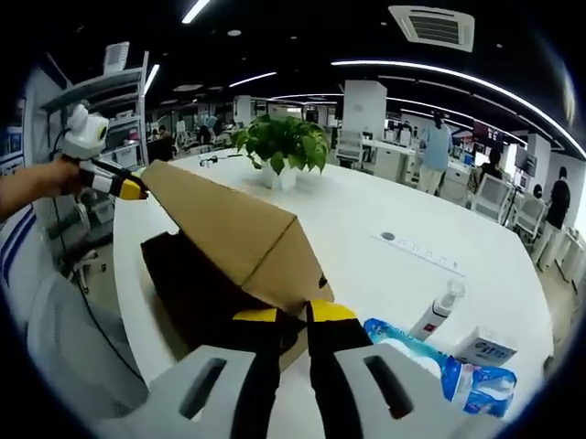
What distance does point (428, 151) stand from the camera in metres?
1.996

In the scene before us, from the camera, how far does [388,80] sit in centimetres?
387.9

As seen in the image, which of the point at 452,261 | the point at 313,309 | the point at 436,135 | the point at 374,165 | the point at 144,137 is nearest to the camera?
the point at 313,309

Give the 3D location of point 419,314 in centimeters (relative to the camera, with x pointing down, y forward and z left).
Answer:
(17.3, 25.5, -22.2)

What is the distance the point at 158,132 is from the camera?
174.63 inches

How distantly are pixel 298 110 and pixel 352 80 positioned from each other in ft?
6.884

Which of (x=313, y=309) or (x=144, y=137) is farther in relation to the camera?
(x=144, y=137)

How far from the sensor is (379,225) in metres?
0.528

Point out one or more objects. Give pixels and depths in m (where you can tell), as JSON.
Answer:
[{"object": "spray bottle", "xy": [435, 311], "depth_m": 0.174}, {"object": "blue wipes pack", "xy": [439, 366]}]

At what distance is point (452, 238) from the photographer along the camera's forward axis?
46.2 centimetres

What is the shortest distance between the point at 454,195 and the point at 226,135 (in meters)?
5.777

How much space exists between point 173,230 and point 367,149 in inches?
133.04

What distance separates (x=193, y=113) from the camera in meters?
5.183

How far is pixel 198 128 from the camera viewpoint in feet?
17.447

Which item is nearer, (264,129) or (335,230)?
(335,230)

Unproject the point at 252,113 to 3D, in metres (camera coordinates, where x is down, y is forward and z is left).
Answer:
(-3.512, 5.845, 1.429)

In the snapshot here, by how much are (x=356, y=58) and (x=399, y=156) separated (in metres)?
2.523

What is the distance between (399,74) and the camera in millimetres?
3309
